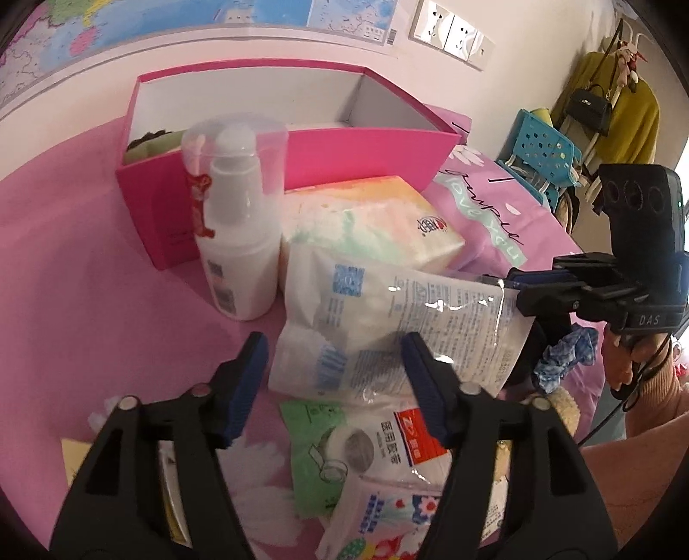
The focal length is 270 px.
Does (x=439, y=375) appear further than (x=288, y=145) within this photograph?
No

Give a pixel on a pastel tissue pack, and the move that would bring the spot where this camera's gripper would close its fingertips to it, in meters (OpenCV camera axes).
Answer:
[379, 224], offset (0.028, -0.064, 0.027)

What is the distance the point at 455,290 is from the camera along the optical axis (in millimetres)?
122

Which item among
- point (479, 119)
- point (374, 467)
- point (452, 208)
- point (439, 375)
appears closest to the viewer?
point (439, 375)

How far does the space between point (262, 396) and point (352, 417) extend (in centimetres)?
5.3

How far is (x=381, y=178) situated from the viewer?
20.1 cm

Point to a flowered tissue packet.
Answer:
(379, 521)

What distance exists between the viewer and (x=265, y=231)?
4.61 inches

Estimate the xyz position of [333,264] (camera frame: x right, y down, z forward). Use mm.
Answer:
(-1, -4, 118)

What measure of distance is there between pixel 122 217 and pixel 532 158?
101.1 cm

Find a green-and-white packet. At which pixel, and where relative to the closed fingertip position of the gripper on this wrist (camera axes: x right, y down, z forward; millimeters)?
[344,448], offset (6, 57, -13)

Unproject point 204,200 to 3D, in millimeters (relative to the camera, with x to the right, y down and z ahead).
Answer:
(-49, -28, 89)

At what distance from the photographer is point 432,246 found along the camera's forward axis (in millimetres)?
164

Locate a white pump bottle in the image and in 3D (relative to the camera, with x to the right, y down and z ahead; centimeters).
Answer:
(234, 241), at (-4.3, -1.4, 10.8)

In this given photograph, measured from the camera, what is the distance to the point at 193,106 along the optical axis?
215 millimetres

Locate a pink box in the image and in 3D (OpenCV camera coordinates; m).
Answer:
(344,155), at (0.007, -0.080, 0.169)

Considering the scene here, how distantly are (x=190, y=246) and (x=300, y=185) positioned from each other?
0.288 feet

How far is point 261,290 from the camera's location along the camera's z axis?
5.71 inches

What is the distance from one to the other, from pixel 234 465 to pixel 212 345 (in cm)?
7.4

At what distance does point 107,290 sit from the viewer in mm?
143

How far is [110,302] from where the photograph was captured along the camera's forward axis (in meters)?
0.139

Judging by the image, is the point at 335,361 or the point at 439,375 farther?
the point at 335,361
